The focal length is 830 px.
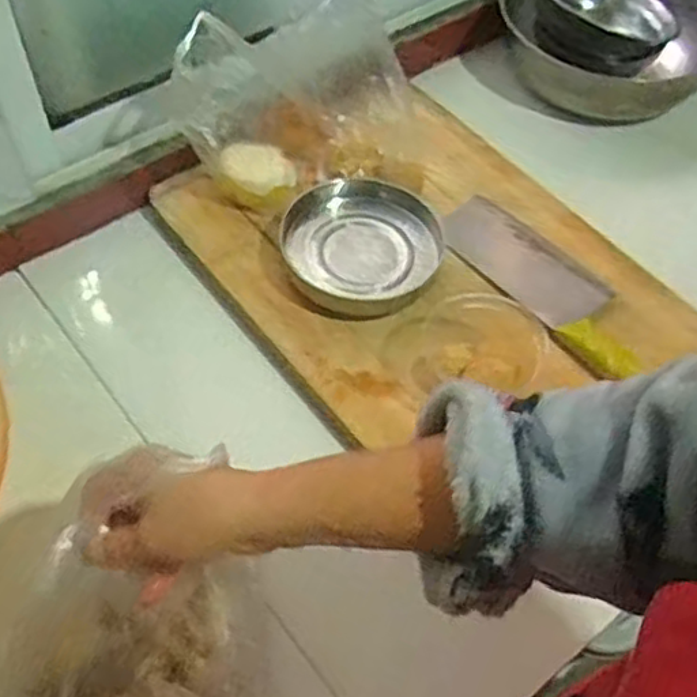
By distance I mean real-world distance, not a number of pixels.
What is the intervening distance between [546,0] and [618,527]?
703 millimetres

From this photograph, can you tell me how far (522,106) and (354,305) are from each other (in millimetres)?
398

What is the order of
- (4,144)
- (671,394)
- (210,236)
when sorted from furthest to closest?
(210,236) > (4,144) > (671,394)

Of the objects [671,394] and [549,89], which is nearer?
[671,394]

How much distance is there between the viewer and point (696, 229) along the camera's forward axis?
0.875 m

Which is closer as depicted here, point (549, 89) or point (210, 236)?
point (210, 236)

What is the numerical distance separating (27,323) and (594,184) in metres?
0.602

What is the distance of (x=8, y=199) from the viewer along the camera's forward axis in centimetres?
74.9

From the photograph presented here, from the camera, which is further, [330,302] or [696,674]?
[330,302]

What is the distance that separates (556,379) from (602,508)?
333mm

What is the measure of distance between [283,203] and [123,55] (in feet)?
0.649

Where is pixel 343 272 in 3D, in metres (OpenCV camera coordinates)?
(-0.004, -0.069, 0.752)

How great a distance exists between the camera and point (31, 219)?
78.3cm

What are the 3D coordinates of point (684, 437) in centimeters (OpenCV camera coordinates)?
(14.2, 3.8, 35.0)

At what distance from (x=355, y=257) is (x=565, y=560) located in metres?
0.436

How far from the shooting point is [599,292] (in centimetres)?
76.1

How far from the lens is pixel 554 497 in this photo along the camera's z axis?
376 millimetres

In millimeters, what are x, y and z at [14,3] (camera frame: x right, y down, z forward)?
(-259, -268, 642)

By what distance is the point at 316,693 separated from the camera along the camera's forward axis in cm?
59.3

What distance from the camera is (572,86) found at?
0.907 m

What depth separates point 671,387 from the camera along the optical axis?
36.0 centimetres

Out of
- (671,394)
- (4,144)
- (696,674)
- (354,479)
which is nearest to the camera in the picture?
(696,674)

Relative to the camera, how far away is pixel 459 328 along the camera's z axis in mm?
734
